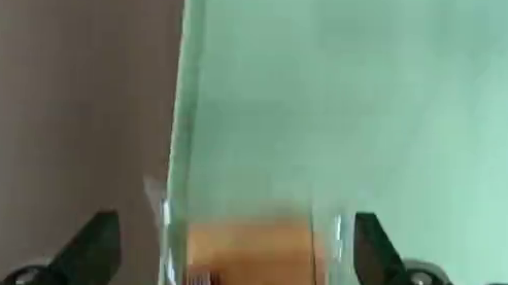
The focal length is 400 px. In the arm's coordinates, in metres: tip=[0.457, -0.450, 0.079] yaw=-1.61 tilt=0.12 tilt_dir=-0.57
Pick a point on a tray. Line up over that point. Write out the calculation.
Tray: pixel (397, 75)
Spot straight below the gripper: (240, 172)
Gap right in the image ≈ 0.093 m
Gap up in the image ≈ 0.057 m
Image right, in the arm's axes = (cos(yaw), sin(yaw)) = (cos(-1.61), sin(-1.61)) = (-0.039, -0.999)
Image up, in the arm's axes = (-sin(yaw), cos(yaw)) = (0.999, -0.039)
Move = gap right * image right + gap up * image up = 0.093 * (-0.039, -0.999) + 0.057 * (0.999, -0.039) = (0.053, -0.095) m
Target = tip + move = (0.457, -0.450) + (0.053, -0.095) = (0.510, -0.545) m
Distance to move = sqrt(0.053^2 + (-0.095)^2) = 0.109 m
Lined up before moving (within 0.02 m)? 0.109 >= 0.02, so no
